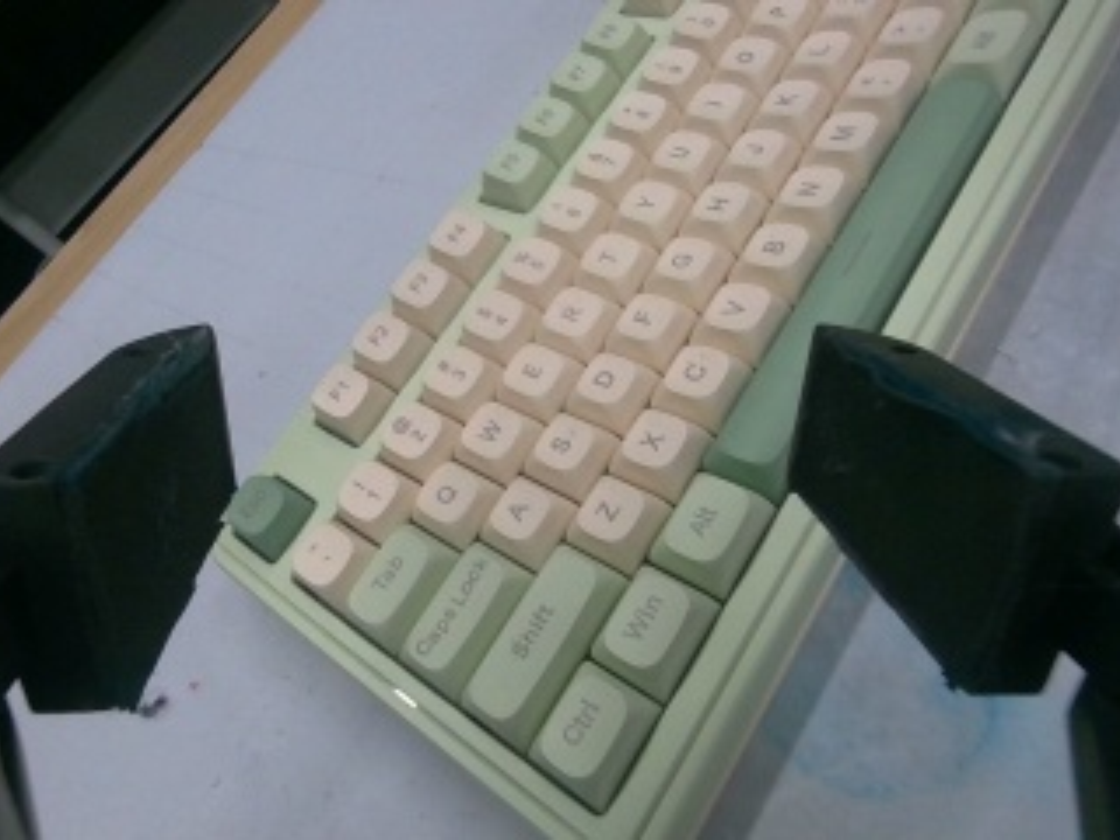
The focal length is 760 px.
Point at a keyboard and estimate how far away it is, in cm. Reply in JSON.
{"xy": [519, 530], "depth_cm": 17.0}
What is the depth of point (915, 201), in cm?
17.2
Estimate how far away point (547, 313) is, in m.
0.197
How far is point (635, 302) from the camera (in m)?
0.189
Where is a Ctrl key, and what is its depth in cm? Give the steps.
Position in the image: (589, 743)
Endpoints: (564, 784), (625, 686)
Apparent size = √((625 - 564)² + (784 - 686)²) = 115 px
True size ≈ 2.1 cm
Depth = focal length × true size / apparent size = 760 × 2.1 / 115 = 13.9 cm
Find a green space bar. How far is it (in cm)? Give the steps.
Position in the image: (901, 204)
Endpoints: (824, 264), (891, 302)
Apparent size = √((891 - 824)² + (302 - 264)²) = 77 px
True size ≈ 1.6 cm
Depth = focal length × true size / apparent size = 760 × 1.6 / 77 = 15.8 cm
